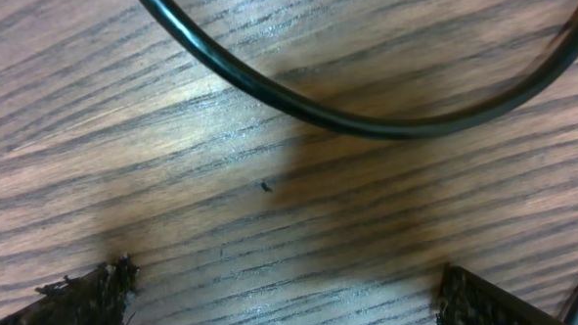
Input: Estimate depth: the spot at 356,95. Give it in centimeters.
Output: 8.5
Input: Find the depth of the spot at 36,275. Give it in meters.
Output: 0.098
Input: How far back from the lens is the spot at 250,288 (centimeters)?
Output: 9.9
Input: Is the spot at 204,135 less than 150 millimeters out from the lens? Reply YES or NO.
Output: YES
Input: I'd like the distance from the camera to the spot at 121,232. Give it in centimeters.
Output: 9.4
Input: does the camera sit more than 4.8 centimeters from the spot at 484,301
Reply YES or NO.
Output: YES
